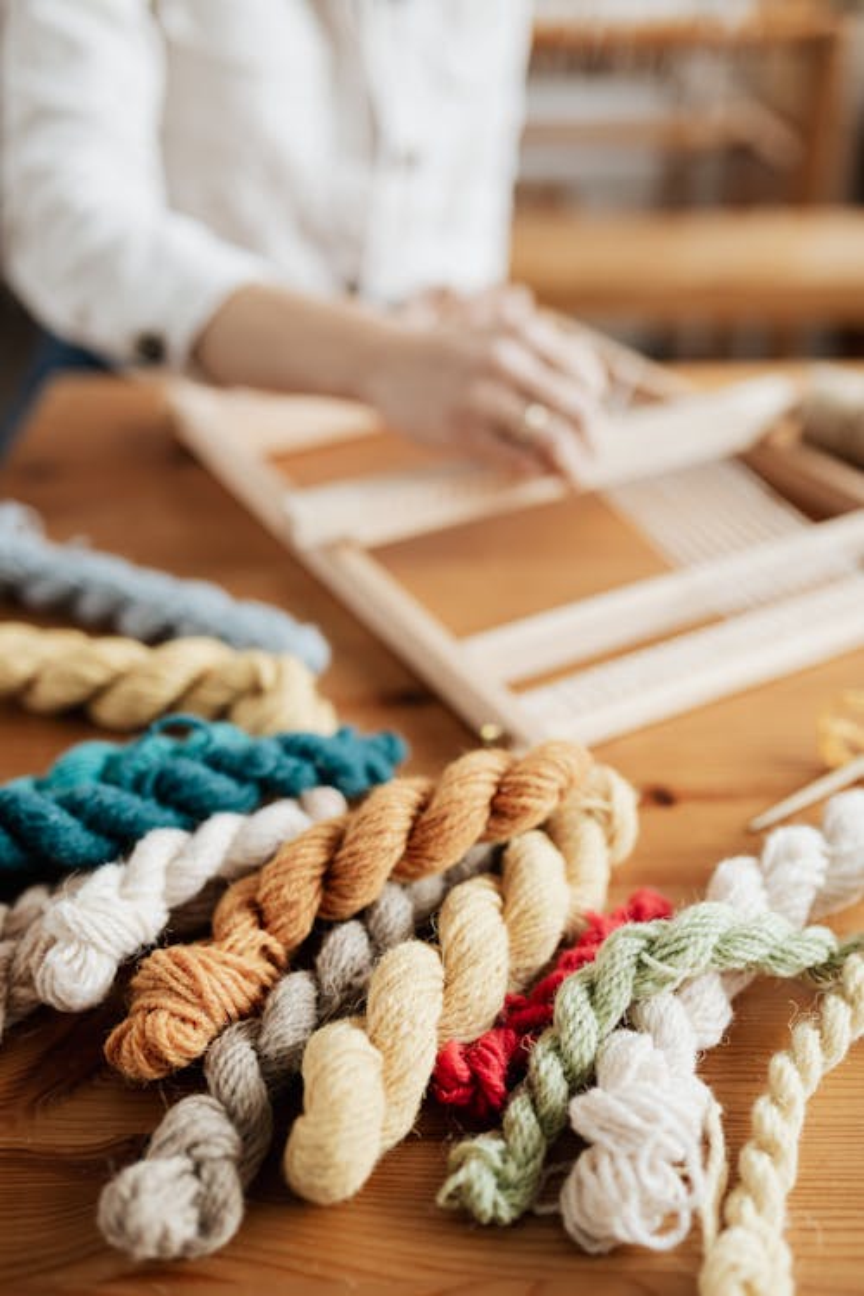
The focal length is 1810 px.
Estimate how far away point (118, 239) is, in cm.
96.2
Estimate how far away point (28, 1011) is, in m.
0.640
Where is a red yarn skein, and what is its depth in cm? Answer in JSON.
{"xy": [526, 1022], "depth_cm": 62.6}
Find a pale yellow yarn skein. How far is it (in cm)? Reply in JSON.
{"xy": [450, 987], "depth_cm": 61.8}
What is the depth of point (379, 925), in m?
0.653
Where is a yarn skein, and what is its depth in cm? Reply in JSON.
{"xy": [330, 892], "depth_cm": 65.0}
